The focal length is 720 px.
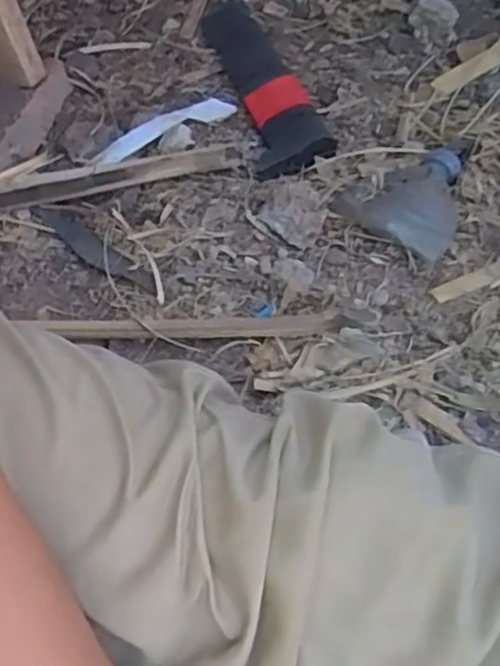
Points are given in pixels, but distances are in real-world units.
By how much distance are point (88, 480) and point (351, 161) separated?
44.8 cm

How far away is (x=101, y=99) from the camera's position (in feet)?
2.483

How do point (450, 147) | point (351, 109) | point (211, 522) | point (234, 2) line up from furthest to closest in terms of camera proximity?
point (234, 2) → point (351, 109) → point (450, 147) → point (211, 522)

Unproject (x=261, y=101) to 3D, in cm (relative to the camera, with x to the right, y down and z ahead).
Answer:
(1.1, -23.5, 72.8)

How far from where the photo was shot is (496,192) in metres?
0.661

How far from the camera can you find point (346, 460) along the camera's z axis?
13.14 inches

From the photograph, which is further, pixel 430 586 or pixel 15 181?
pixel 15 181

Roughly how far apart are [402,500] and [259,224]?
0.366 metres

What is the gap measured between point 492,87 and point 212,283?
38.1 centimetres

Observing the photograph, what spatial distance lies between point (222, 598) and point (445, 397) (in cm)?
26.7

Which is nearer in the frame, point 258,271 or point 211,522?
point 211,522

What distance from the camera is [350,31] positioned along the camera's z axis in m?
0.837

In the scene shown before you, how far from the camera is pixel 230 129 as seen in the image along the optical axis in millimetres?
734

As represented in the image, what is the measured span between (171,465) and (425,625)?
0.130m

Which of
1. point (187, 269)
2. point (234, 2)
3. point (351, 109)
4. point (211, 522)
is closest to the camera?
point (211, 522)

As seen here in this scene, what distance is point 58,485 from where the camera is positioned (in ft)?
1.060

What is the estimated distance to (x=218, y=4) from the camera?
865 millimetres

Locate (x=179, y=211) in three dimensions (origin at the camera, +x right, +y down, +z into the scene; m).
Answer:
(-0.064, -0.110, 0.647)

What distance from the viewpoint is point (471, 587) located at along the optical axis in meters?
0.322

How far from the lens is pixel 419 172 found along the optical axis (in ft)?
2.114

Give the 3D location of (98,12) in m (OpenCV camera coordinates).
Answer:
(-0.184, -0.390, 0.864)

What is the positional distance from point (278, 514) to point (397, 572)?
59 millimetres
